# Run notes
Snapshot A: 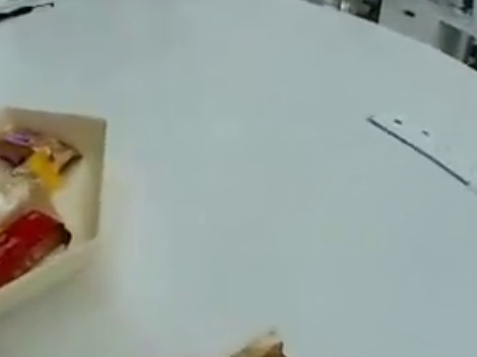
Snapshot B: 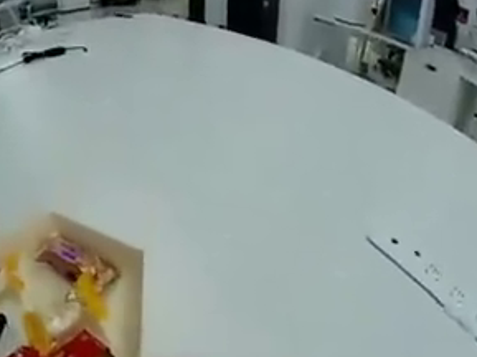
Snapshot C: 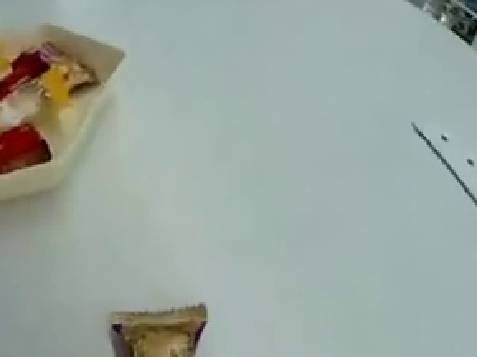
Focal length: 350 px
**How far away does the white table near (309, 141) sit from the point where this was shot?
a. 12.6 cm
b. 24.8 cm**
b.

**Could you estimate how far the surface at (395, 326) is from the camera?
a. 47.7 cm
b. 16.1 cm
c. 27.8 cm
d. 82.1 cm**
b.

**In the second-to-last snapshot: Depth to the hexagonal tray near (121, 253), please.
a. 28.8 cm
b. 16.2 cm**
a.

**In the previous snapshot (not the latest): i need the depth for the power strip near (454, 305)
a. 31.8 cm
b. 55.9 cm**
a.

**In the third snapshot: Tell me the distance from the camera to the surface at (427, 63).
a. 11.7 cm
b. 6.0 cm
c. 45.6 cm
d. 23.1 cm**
c.

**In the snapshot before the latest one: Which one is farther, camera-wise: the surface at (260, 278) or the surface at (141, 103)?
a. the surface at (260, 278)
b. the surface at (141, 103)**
b.

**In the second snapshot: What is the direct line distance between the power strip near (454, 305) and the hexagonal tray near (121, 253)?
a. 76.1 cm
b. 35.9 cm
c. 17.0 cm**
b.

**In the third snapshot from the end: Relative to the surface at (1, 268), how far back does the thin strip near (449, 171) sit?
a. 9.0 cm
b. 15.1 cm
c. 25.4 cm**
b.

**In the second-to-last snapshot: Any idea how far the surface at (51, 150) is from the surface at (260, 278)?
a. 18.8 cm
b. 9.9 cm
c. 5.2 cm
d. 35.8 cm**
d.

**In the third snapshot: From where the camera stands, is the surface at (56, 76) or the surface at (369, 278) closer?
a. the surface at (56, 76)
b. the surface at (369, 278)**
b.

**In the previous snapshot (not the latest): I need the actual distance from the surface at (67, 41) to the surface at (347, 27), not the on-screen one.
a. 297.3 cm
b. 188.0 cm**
b.

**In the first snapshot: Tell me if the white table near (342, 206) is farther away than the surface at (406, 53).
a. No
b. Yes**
a.

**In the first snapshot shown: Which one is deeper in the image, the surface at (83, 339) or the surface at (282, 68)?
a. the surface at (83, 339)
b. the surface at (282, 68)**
b.

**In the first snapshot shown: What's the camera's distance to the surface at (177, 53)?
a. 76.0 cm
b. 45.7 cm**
b.

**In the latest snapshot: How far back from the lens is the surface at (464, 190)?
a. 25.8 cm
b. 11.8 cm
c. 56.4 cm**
a.

